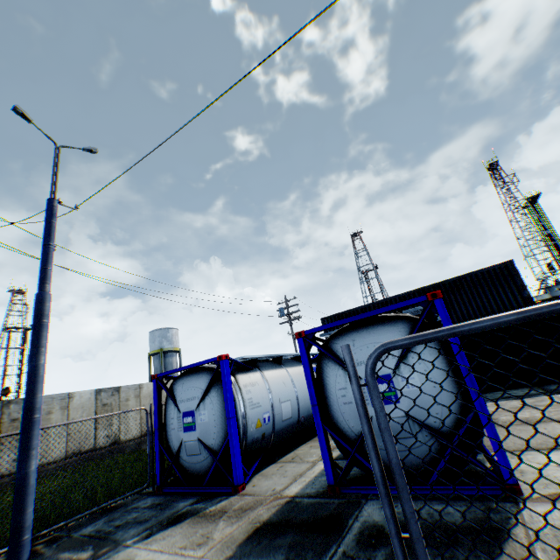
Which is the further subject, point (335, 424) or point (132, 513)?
point (132, 513)

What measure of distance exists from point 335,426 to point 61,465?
46.9 ft

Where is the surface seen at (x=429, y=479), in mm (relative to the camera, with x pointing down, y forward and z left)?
(3316, 4664, -2485)

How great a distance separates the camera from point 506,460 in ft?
13.2

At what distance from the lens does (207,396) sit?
7.34 metres

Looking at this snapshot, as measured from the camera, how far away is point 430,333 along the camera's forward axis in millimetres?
1604

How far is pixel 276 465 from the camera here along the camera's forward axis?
7602 millimetres

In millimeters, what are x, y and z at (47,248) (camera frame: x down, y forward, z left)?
(-773, 6965, 5779)

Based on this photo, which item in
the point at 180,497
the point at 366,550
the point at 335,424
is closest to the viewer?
the point at 366,550

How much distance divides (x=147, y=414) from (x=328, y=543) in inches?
256

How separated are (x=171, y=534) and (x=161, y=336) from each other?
126ft

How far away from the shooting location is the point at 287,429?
8719 millimetres

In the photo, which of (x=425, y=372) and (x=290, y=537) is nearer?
(x=290, y=537)

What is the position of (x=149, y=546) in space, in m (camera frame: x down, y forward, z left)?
(4.38, 4.60, 2.15)

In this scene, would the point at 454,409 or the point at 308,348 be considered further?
the point at 308,348

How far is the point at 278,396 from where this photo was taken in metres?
8.64

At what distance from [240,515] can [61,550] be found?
3352mm

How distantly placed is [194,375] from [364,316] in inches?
200

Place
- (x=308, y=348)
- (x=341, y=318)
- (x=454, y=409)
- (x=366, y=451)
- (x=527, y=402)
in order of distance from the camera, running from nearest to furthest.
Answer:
(x=454, y=409), (x=366, y=451), (x=308, y=348), (x=527, y=402), (x=341, y=318)

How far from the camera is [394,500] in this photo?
4.45m

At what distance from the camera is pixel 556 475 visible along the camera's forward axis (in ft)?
13.7

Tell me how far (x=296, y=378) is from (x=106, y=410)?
1165cm

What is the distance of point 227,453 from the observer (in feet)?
22.3
